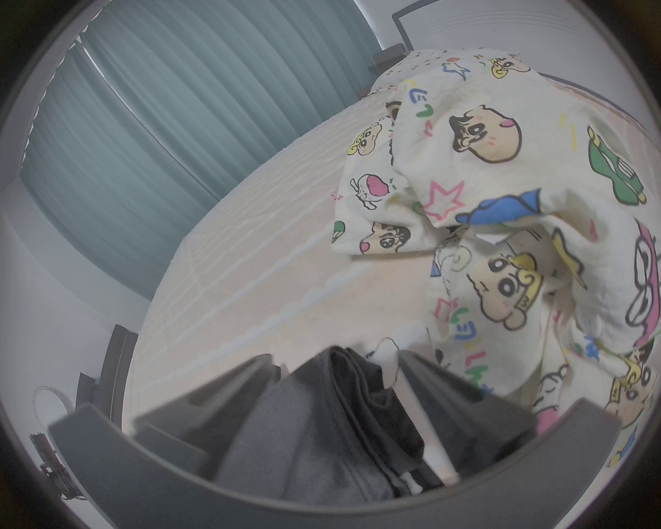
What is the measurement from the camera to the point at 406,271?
0.141 meters

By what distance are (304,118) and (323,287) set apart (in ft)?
4.558

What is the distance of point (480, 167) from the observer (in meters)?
0.062

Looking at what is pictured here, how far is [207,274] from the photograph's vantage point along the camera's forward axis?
361 millimetres

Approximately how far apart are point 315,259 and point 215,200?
146.6cm

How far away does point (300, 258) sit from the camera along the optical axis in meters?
0.221

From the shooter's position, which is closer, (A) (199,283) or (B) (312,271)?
(B) (312,271)

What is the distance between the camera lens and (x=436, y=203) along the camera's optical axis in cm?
7.7

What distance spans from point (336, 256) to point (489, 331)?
0.150 metres

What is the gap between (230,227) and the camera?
0.466 m

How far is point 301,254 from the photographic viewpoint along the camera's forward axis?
223 mm

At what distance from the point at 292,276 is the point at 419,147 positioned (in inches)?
6.95

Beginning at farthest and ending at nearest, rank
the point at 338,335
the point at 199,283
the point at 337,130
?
the point at 337,130 → the point at 199,283 → the point at 338,335

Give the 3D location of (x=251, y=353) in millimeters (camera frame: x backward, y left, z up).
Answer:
(-172, 86, -96)

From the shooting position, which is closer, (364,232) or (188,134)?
(364,232)

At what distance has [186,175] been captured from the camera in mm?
1024

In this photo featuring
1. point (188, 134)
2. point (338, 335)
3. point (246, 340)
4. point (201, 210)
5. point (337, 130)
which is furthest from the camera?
point (201, 210)

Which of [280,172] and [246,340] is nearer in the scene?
[246,340]

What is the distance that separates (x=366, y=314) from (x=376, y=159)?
0.146m

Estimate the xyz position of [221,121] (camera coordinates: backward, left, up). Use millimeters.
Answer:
(-881, 733, 972)

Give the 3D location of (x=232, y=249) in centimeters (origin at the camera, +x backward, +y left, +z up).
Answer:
(-35.8, 21.3, 3.4)

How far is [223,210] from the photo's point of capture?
691 mm

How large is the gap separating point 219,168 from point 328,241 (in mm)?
1386
